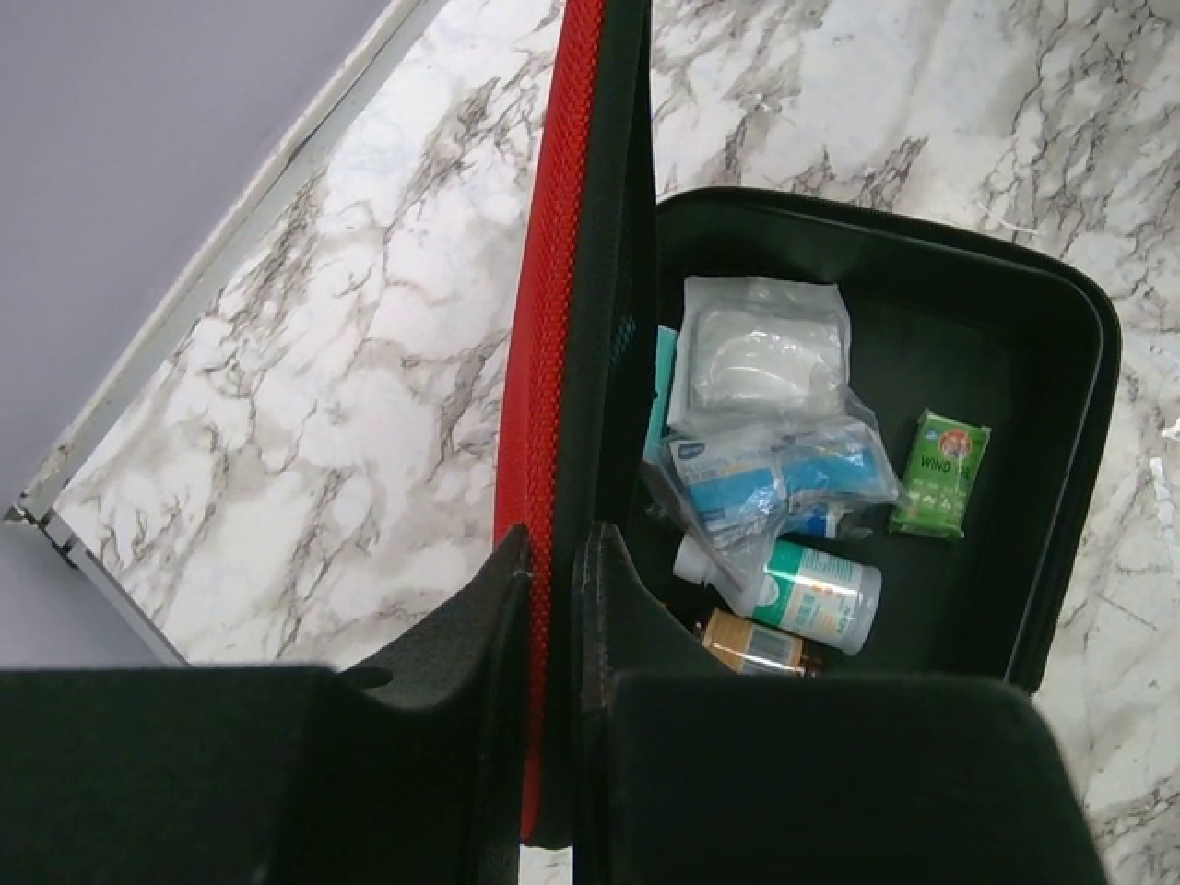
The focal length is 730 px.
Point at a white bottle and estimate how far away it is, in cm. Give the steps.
Position in the image: (814, 594)
Endpoints: (763, 621), (789, 543)
Apparent span = sqrt((789 - 763)^2 + (621 - 543)^2) = 82 px
Actual span ≈ 4.1 cm
Depth = focal length * actual span / apparent span = 730 * 4.1 / 82 = 36.5 cm
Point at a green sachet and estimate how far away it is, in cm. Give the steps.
Position in the image: (948, 450)
Endpoints: (925, 533), (955, 421)
Apparent span = sqrt((955 - 925)^2 + (533 - 421)^2) = 116 px
Actual span ≈ 6.0 cm
Depth = focal length * actual span / apparent span = 730 * 6.0 / 116 = 37.8 cm
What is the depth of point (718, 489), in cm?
36.4
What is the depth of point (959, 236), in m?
0.329
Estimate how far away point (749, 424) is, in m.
0.368
